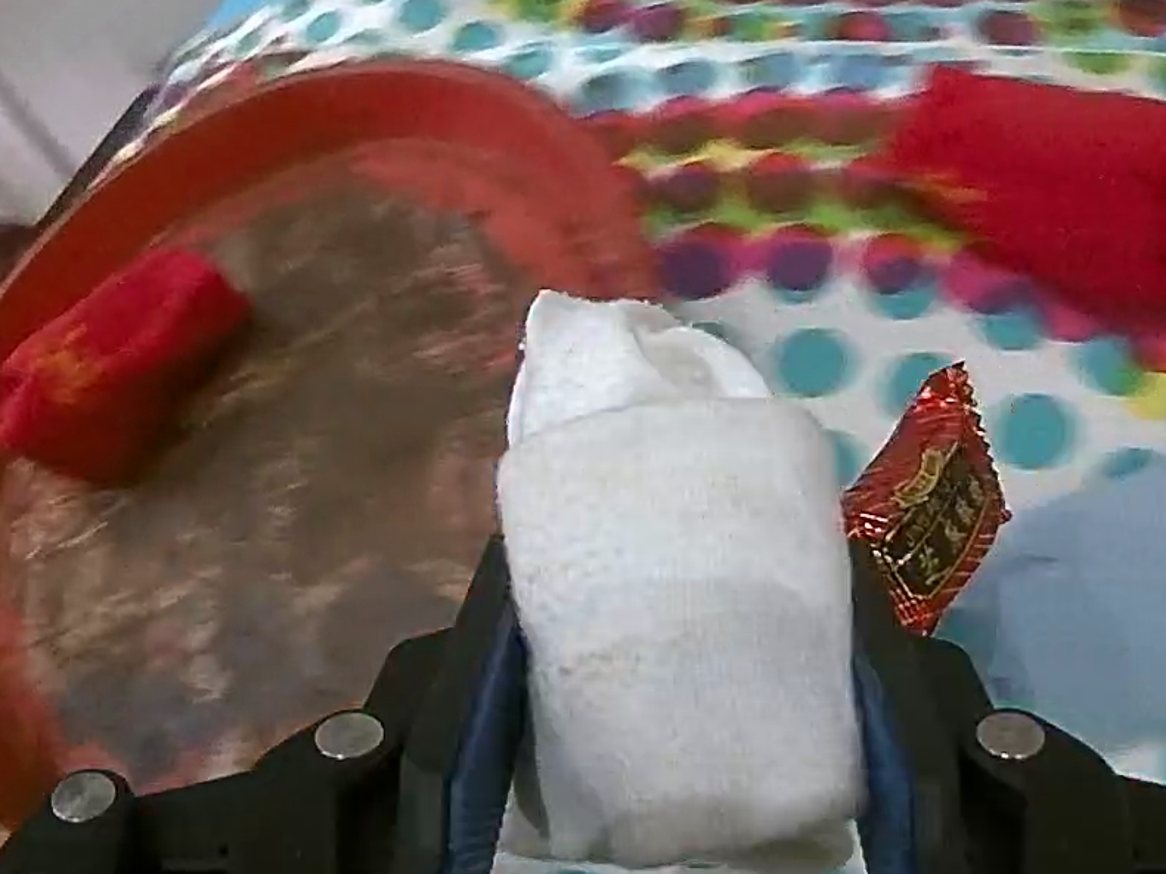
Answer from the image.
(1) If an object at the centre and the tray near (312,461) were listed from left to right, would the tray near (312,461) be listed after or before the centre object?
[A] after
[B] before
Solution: [B] before
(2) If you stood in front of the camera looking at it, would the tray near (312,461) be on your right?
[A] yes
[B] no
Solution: [A] yes
